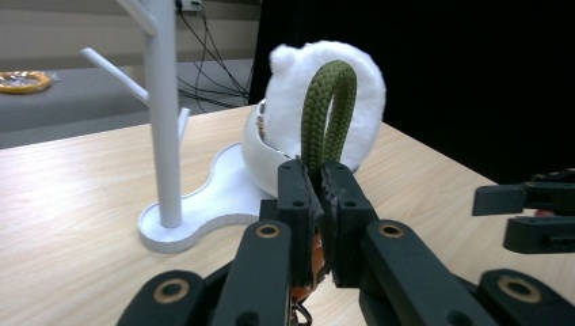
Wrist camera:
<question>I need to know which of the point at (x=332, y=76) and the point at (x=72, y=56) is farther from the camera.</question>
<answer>The point at (x=72, y=56)</answer>
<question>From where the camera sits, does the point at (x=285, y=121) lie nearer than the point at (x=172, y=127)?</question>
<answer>No</answer>
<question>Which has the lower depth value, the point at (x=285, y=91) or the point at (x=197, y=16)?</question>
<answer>The point at (x=285, y=91)</answer>
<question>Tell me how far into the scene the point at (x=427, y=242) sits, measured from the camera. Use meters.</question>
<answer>Around 0.342m</answer>
